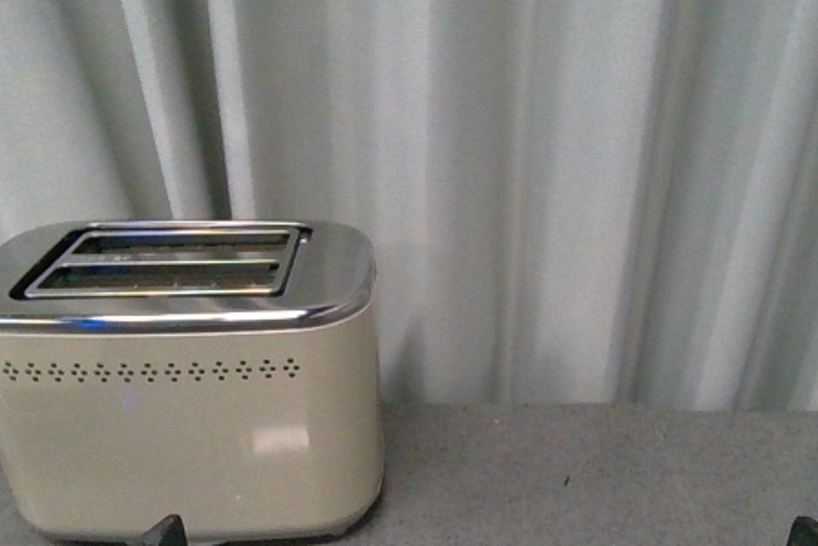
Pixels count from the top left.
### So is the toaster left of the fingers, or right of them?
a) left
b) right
a

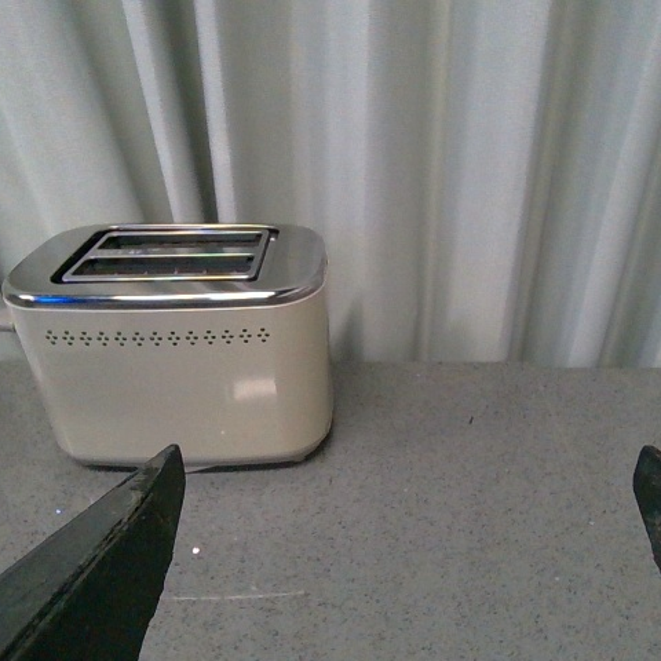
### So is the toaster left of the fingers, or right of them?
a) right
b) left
b

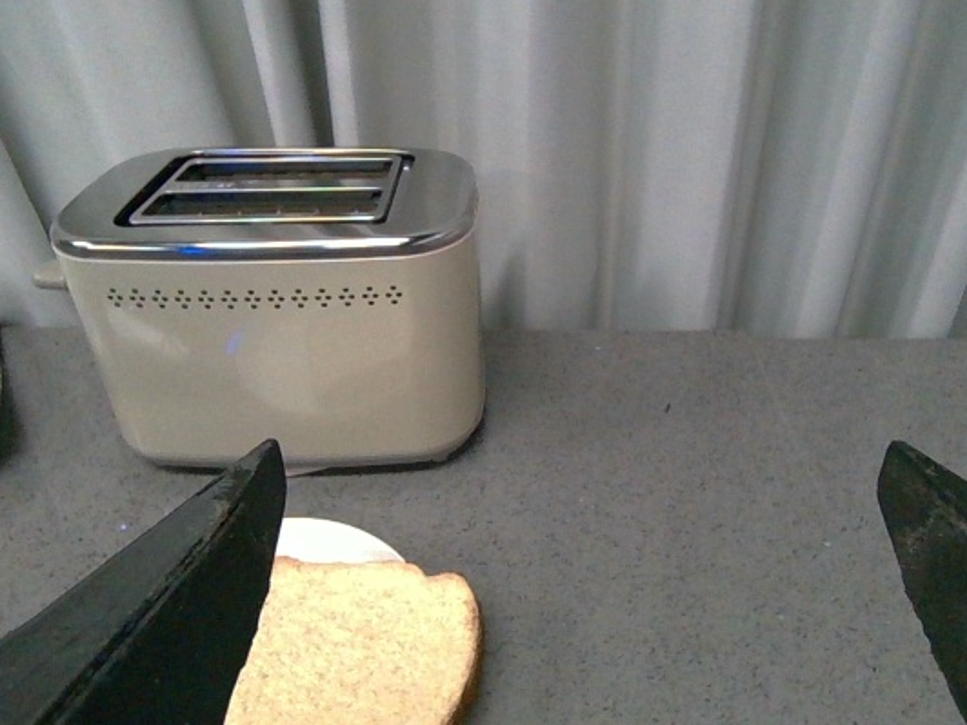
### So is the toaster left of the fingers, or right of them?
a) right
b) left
b

